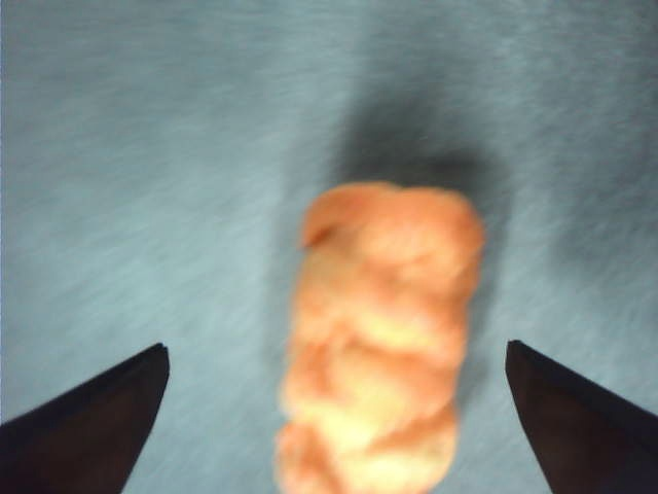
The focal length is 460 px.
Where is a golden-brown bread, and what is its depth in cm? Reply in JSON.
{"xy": [380, 329], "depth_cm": 12.3}
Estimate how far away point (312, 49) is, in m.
0.166
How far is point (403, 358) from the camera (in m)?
0.123
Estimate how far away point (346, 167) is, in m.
0.169
